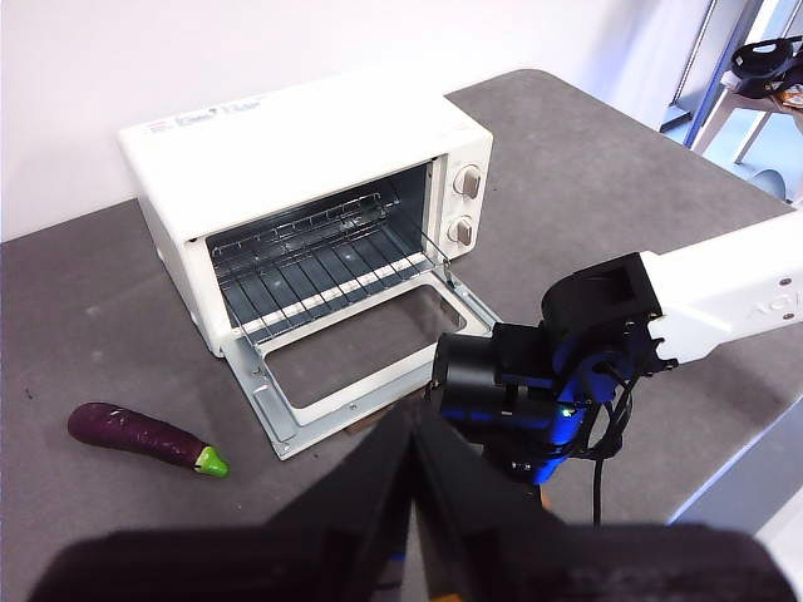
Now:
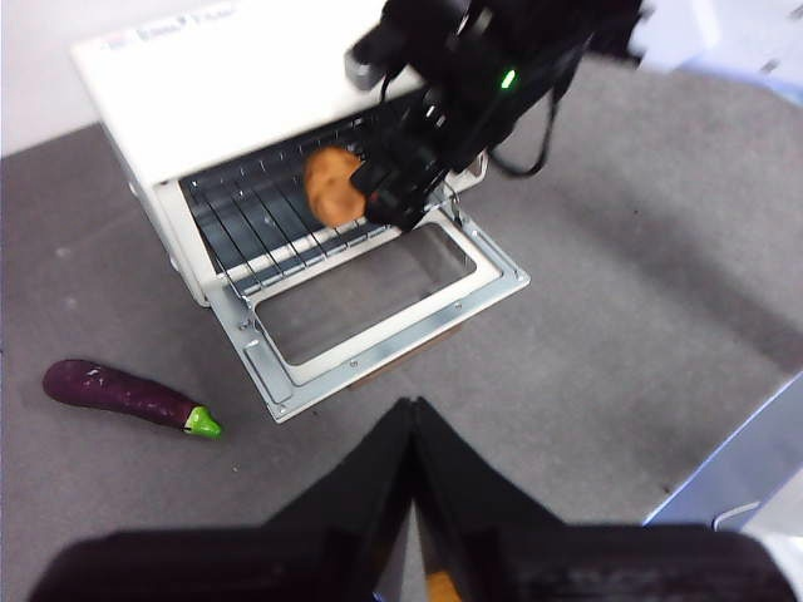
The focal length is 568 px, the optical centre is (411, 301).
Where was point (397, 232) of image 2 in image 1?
[395, 292]
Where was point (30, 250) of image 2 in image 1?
[63, 308]
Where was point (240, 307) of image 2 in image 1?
[251, 357]
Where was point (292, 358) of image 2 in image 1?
[297, 401]
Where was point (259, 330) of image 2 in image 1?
[267, 377]
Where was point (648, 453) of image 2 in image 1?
[628, 496]
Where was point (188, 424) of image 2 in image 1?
[199, 462]
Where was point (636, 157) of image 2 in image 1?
[613, 232]
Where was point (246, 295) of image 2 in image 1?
[258, 344]
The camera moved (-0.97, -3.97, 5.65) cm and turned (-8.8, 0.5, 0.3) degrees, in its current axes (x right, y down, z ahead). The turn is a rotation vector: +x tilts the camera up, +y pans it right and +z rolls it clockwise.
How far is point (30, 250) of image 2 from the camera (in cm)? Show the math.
In image 1: (63, 308)
Lens distortion: small
Corrected for the turn = (63, 308) rotated by (8.8, -0.5, -0.3) degrees = (53, 222)
Parallax in y = 222 - 250 = -28 px
Pixels from centre = 222 - 301 = -79 px
Depth = (focal length * move down - pixels from centre * move ahead) / parallax = (568 * (-3.97) - (-79) * 5.65) / (-28) = (-2254.96 - (-446.35)) / (-28) = -1808.61 / (-28) = 64.6 cm
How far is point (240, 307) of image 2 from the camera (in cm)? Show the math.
In image 1: (251, 357)
Lens distortion: small
Corrected for the turn = (251, 357) rotated by (8.8, -0.5, -0.3) degrees = (246, 270)
Parallax in y = 270 - 307 = -37 px
Pixels from centre = 270 - 301 = -31 px
Depth = (focal length * move down - pixels from centre * move ahead) / parallax = (568 * (-3.97) - (-31) * 5.65) / (-37) = (-2254.96 - (-175.15)) / (-37) = -2079.81 / (-37) = 56.2 cm
